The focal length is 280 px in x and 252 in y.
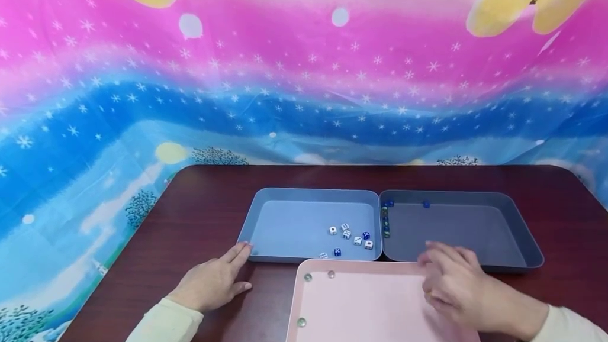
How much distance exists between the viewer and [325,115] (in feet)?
1.89

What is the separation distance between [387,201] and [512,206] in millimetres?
248

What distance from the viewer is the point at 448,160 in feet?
2.26

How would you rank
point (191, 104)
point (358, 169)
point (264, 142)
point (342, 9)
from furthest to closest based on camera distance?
point (358, 169) → point (264, 142) → point (191, 104) → point (342, 9)

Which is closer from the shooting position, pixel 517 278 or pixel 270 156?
pixel 517 278

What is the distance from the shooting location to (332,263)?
1.599 ft

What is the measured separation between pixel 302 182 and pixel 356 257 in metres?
0.32

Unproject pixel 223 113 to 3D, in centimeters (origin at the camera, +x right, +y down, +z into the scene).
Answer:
(-16.3, -13.1, 59.2)

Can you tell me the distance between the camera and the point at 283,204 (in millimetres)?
597

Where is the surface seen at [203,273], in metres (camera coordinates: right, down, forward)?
(-0.148, 0.169, 0.417)

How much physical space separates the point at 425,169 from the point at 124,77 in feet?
2.40

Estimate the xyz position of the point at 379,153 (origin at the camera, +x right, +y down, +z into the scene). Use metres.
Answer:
(0.183, -0.049, 0.667)

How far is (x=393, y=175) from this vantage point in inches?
29.69

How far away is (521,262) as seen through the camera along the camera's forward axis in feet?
1.53

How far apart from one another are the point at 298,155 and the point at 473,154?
0.44 meters

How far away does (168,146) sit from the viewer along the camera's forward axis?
0.75 m

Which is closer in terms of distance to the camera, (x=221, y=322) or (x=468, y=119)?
(x=221, y=322)

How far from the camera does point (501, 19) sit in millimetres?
383

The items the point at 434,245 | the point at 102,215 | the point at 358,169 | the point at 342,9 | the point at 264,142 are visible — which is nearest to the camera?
the point at 434,245

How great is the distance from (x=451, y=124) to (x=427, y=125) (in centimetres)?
5.4

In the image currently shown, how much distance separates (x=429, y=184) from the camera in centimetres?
75.4

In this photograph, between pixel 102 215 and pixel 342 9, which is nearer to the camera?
pixel 342 9

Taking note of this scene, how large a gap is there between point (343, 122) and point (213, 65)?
271 mm
